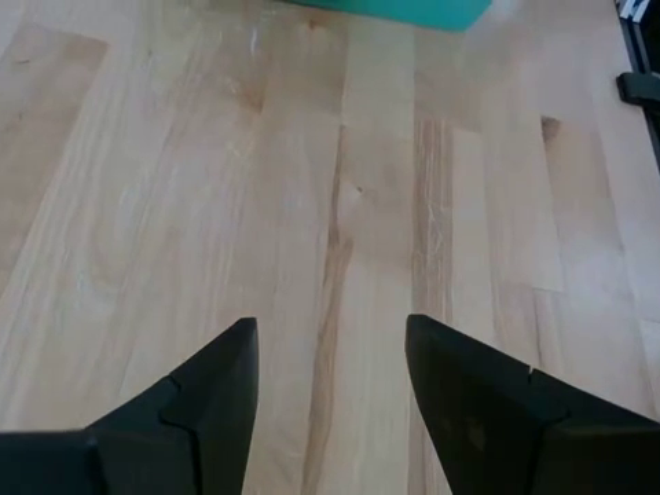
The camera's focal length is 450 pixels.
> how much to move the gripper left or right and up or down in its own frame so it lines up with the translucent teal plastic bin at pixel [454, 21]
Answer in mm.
106 millimetres to the right and 102 millimetres up
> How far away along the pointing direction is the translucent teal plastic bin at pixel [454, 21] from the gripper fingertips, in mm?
approximately 252 millimetres
